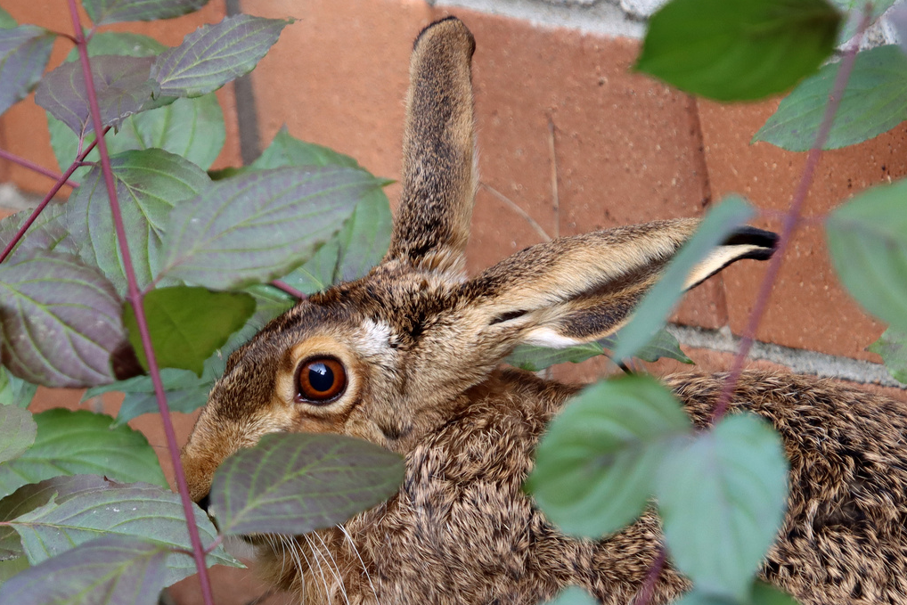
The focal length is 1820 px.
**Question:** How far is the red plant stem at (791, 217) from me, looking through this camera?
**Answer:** about 50.9 centimeters

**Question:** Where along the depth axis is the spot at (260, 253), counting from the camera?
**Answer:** about 58.6 centimeters

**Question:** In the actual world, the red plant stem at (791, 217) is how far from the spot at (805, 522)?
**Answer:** about 27.0 centimeters

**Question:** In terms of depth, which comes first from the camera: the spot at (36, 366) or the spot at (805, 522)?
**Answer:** the spot at (36, 366)

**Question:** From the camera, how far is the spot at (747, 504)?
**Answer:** about 49.8 centimeters

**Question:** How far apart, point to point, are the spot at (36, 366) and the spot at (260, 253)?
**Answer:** about 8.2 centimeters

